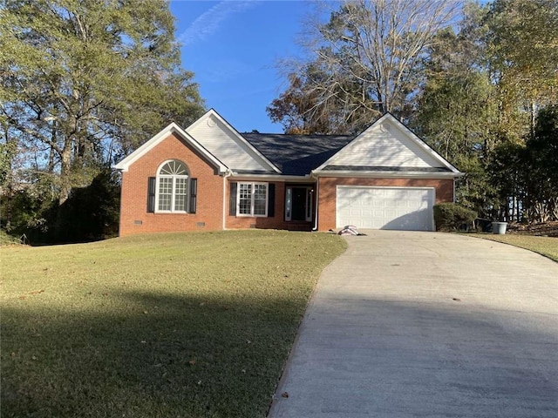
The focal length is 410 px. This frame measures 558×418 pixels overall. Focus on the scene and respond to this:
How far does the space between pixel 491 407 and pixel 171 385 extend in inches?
109

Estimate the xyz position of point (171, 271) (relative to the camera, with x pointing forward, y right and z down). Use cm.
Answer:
(898, -237, 137)

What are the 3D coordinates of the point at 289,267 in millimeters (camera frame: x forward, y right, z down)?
(9414, 252, 1360)

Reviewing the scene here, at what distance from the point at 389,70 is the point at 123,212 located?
903 inches

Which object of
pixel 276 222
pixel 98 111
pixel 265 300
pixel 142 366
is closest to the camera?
pixel 142 366

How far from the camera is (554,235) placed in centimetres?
1773

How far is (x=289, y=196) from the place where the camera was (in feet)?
72.1

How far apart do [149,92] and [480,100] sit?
2187cm

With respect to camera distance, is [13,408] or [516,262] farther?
[516,262]

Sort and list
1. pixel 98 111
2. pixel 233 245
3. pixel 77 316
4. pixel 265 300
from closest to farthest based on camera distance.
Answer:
pixel 77 316 → pixel 265 300 → pixel 233 245 → pixel 98 111

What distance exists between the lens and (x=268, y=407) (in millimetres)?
3377

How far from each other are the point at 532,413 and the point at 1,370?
4742 millimetres

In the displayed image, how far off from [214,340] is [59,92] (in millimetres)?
25538

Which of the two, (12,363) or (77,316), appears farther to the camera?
(77,316)

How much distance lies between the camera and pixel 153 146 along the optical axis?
20.1m

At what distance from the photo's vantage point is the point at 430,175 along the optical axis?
1973 centimetres

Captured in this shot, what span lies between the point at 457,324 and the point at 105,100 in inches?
980

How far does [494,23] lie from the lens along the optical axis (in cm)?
2823

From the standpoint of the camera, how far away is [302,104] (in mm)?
37031

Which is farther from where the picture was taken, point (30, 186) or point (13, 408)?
point (30, 186)

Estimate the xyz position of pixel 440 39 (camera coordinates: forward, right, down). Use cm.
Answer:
(3105, 1233, -1293)

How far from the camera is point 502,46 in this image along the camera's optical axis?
20.9 metres

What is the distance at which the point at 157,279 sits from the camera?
809 cm
